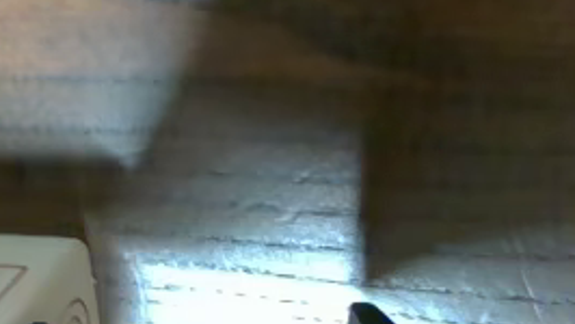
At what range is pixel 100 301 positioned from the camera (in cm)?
11.7

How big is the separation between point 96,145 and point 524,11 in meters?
0.063

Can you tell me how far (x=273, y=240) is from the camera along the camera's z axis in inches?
4.27

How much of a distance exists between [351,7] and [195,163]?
32 millimetres

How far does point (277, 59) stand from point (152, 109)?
20 mm

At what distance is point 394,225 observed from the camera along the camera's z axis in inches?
4.14

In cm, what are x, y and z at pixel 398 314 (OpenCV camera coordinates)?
(1.6, 2.3, 11.0)

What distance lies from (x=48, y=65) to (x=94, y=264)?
3.4 cm

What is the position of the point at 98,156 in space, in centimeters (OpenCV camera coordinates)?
(-3.0, -0.1, 10.7)

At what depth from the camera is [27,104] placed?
10.5 cm

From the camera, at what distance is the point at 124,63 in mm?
101

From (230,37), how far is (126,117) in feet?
0.067

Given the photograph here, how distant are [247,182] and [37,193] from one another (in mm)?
35

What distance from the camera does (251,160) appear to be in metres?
0.104

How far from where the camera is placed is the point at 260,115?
0.101 m

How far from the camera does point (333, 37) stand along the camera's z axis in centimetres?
9.6

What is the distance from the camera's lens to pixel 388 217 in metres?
0.105

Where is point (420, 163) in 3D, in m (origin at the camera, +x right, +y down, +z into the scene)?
(0.018, 0.000, 0.101)
